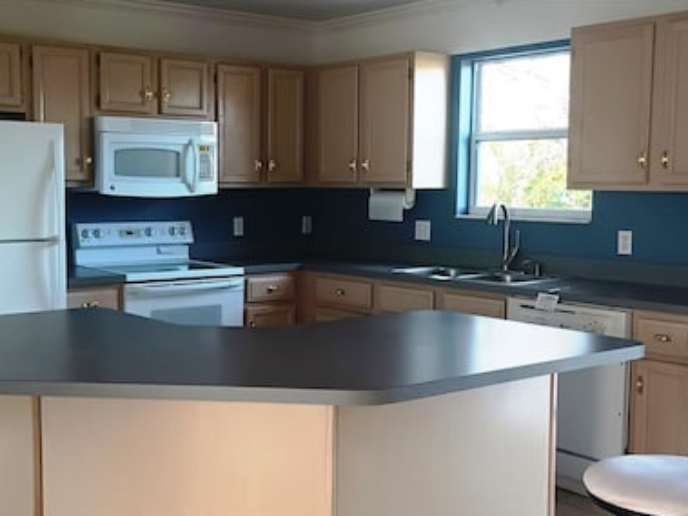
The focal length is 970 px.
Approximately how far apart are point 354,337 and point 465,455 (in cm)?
44

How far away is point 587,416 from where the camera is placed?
403 centimetres

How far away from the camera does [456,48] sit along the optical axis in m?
5.12

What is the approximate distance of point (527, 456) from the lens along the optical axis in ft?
8.51

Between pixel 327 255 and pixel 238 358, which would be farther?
pixel 327 255

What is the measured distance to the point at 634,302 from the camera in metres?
3.82

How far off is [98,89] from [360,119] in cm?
140

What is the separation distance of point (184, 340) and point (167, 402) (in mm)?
326

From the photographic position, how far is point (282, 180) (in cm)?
552

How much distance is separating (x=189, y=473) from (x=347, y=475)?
370 millimetres

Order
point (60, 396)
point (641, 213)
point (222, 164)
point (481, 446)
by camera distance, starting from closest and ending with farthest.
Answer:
1. point (60, 396)
2. point (481, 446)
3. point (641, 213)
4. point (222, 164)

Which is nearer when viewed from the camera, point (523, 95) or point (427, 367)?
point (427, 367)

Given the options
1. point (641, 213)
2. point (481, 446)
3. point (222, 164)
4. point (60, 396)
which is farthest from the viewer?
point (222, 164)

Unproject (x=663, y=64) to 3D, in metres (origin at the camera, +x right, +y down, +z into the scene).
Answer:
(1.26, -0.76, 3.94)

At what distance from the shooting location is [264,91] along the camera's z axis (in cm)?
541

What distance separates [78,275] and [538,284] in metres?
2.13

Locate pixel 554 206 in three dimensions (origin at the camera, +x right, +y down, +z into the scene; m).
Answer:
(1.03, -0.25, 4.84)

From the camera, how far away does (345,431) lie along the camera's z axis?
7.06 feet

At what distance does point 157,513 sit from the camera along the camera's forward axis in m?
2.24

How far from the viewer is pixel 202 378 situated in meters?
2.06

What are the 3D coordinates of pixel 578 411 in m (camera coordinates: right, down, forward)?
(0.96, 0.63, 4.07)

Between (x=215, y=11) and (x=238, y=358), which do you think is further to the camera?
(x=215, y=11)

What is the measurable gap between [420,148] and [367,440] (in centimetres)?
302
